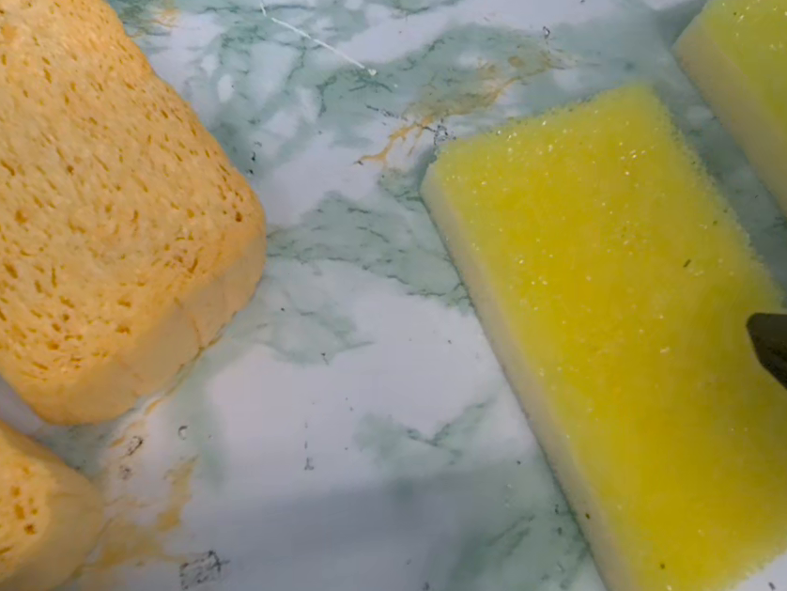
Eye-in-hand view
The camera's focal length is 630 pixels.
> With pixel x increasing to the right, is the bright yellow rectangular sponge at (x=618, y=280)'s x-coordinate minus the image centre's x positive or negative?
positive
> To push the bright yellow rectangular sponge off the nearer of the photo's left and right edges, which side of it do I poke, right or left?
left
